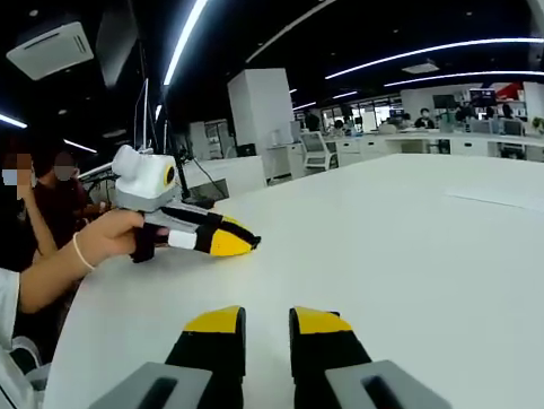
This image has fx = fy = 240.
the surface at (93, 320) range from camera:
0.2 meters
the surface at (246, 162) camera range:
2.1 meters
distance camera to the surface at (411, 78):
4.5 meters
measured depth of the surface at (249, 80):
4.4 meters
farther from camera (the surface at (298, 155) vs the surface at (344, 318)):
the surface at (298, 155)
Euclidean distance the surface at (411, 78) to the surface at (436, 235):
6.2 meters
